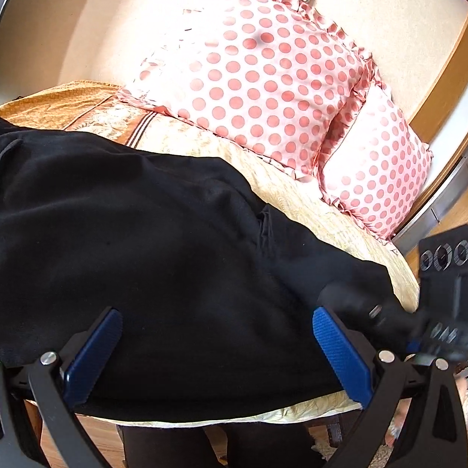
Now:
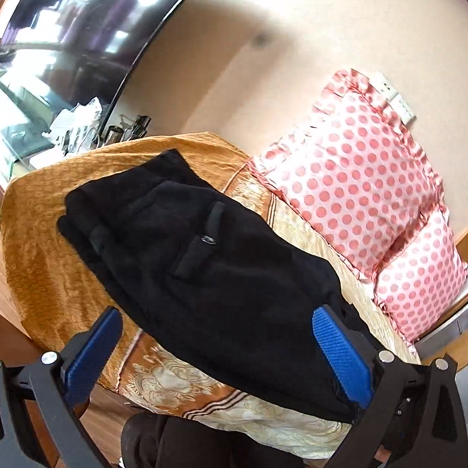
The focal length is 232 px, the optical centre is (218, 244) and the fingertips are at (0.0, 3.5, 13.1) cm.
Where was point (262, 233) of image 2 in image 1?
[82, 152]
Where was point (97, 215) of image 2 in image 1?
out of view
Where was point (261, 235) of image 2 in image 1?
[77, 155]
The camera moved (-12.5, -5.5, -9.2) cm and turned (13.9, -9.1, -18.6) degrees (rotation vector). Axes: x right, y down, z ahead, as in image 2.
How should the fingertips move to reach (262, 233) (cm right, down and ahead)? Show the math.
Match in image 1: (82, 152)
Lens distortion: too large to triangulate
Depth by eye ≈ 29.1 cm
Right of the camera = (x - centre x) * depth / focal length = (262 - 218) * 29.1 / 232 = 5.5 cm
Down from the camera = (y - centre y) * depth / focal length = (233 - 244) * 29.1 / 232 = -1.4 cm
Offset = (right, down, depth) - fingertips = (5.5, -1.4, 29.1) - (0.0, 3.5, 13.1) = (5.5, -4.9, 16.0) cm
Between the fingers? no
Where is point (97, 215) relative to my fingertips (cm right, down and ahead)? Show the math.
Match in image 1: out of view, so can't triangulate
Depth by eye ≈ 15.6 cm
Right of the camera ≈ -9.0 cm
Down from the camera ≈ -2.2 cm
Offset = (right, down, depth) - fingertips = (-9.0, -2.2, 15.6) - (0.0, 3.5, 13.1) = (-9.0, -5.7, 2.5) cm
Between the fingers? no
